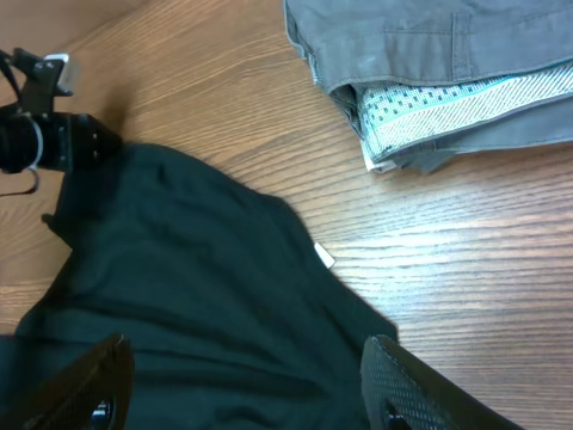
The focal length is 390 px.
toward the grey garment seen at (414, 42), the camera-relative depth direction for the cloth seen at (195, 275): closer
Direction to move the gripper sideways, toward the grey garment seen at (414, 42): right.
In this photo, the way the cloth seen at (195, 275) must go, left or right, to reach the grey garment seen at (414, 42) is right.
